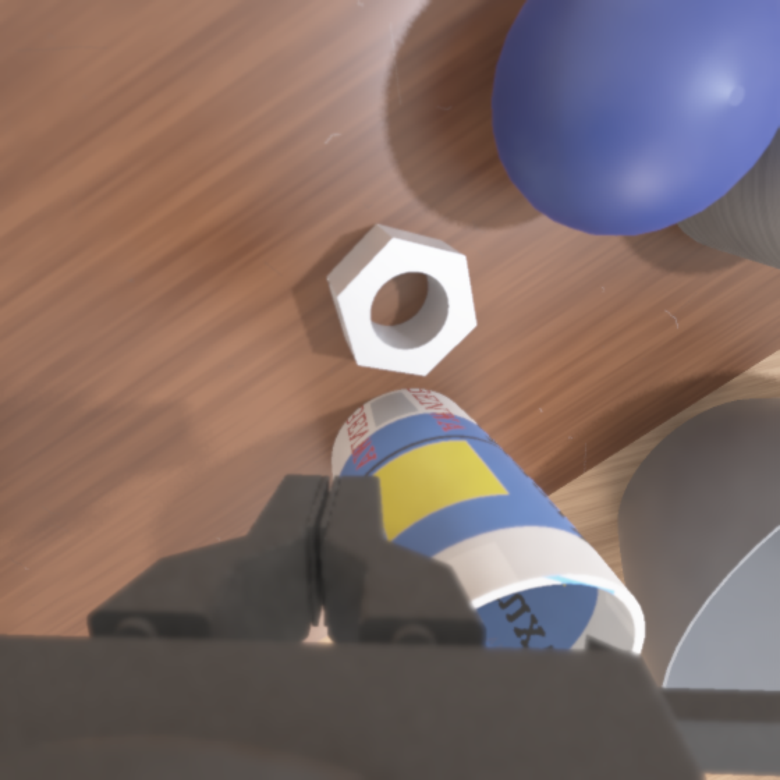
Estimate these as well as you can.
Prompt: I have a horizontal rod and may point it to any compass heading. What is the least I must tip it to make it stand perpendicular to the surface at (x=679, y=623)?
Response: 13°.

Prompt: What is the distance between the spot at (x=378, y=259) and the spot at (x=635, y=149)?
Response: 0.068m.

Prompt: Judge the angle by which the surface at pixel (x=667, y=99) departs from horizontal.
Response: 23°.

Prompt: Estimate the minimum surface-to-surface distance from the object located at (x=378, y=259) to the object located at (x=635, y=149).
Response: 0.022m.

